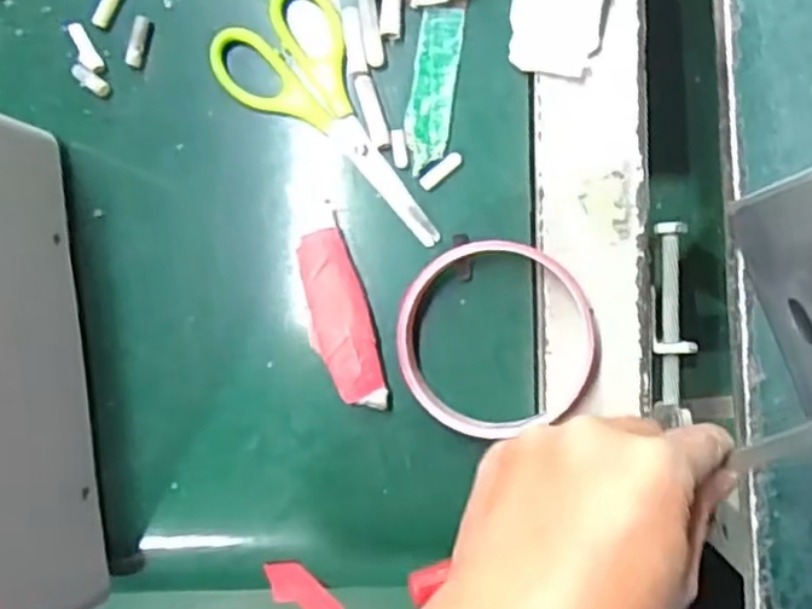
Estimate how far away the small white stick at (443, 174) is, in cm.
36.5
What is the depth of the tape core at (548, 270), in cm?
35.8
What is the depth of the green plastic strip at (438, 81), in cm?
36.6
